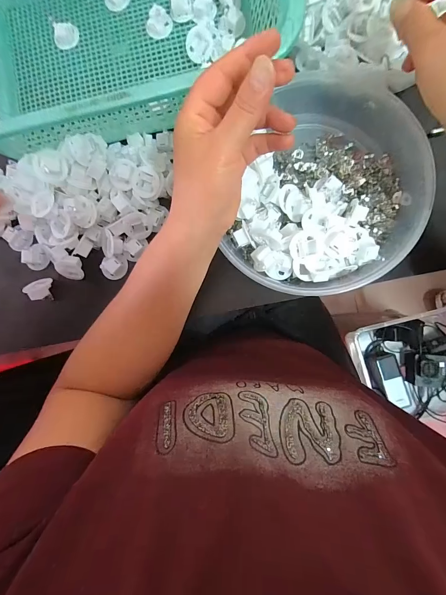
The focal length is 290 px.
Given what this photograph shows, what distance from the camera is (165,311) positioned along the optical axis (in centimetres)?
28.2

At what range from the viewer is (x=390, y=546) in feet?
0.515

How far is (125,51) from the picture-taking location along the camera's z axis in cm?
36.2

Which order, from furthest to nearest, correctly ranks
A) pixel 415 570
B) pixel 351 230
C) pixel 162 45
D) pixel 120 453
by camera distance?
pixel 162 45
pixel 351 230
pixel 120 453
pixel 415 570

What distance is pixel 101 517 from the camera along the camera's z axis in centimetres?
16.5

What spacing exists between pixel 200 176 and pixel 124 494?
8.65 inches

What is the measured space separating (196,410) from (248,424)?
0.140 ft

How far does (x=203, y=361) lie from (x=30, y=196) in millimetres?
279

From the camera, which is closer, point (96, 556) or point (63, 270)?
point (96, 556)

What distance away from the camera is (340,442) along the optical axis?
20.9 cm

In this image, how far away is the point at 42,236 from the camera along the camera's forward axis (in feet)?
1.117

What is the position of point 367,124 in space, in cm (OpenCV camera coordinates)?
(16.9, -20.2, 33.2)

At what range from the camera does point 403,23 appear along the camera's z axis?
0.234 meters

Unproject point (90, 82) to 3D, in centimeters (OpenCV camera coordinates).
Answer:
(-16.8, -27.2, 36.1)

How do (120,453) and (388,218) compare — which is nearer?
(120,453)

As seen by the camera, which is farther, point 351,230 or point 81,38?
point 81,38

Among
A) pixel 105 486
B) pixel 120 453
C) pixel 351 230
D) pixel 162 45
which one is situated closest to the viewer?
pixel 105 486

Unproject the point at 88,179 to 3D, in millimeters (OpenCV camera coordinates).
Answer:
(-153, -135, 326)

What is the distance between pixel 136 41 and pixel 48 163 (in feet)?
0.689

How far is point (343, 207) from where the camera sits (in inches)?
12.01

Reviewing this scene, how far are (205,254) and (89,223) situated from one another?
162mm

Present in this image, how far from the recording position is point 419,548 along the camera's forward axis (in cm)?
15.5

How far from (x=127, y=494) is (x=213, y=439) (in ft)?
0.204
